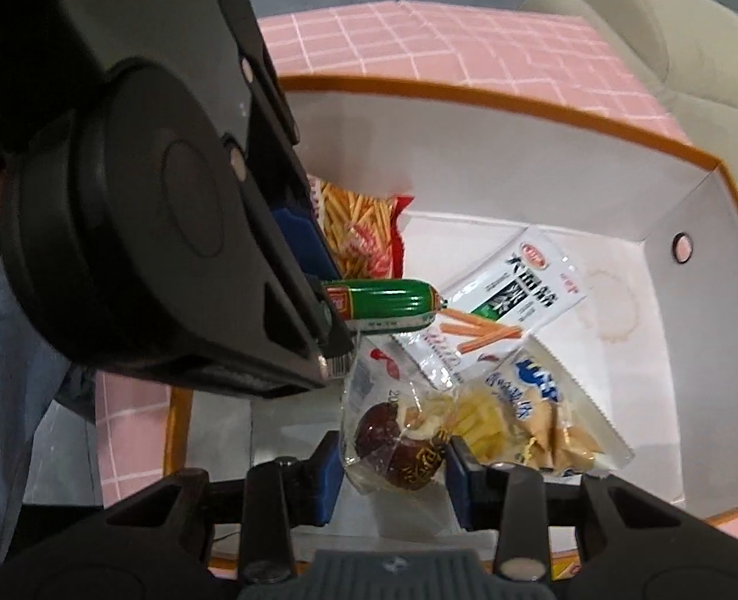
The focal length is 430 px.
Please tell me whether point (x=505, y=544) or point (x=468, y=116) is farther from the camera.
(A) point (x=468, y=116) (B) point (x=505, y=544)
(A) point (x=468, y=116)
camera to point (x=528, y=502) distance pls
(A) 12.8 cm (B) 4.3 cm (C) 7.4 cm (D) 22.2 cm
(C) 7.4 cm
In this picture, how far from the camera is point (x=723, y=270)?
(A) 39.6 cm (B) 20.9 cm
(B) 20.9 cm
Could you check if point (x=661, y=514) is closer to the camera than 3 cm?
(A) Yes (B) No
(B) No
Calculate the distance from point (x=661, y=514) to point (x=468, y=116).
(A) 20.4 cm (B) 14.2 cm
(A) 20.4 cm
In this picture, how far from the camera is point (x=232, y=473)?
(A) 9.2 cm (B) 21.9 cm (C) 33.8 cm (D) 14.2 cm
(B) 21.9 cm
